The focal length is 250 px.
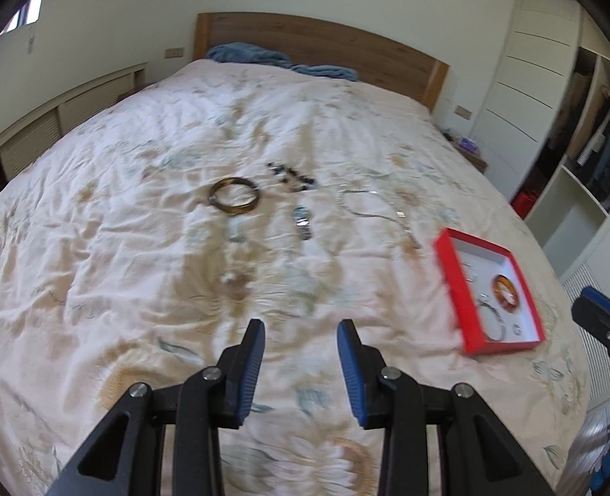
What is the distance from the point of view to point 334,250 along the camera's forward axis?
0.339m

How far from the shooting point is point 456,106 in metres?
1.578

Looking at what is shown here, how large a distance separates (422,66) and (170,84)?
1674 millimetres

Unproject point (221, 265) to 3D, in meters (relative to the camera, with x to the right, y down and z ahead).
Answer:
(-0.095, 0.019, 0.275)

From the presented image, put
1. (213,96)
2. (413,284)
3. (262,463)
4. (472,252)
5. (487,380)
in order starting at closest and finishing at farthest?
(262,463) < (487,380) < (413,284) < (472,252) < (213,96)

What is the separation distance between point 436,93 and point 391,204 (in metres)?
1.754

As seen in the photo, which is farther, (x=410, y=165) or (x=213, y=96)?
(x=213, y=96)

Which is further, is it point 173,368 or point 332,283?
point 332,283

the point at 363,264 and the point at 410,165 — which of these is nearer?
the point at 363,264

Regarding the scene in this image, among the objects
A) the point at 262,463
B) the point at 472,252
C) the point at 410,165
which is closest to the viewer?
the point at 262,463

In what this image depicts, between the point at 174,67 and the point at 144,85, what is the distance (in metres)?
0.277

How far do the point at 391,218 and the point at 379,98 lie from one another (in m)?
1.178

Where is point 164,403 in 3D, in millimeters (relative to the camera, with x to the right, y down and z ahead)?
(-45, 50, 60)

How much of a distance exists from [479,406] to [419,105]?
5.650 feet

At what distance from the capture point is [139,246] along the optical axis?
0.830 feet

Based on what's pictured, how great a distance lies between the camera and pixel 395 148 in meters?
0.691

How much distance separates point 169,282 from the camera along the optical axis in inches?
8.84

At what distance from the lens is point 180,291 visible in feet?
0.737

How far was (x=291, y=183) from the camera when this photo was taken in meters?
0.419

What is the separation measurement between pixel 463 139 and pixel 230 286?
2.096m

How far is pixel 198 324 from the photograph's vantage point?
0.218 meters

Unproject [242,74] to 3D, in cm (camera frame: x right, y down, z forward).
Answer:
(-32.9, -93.7, 109.6)

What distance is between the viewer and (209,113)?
619 millimetres
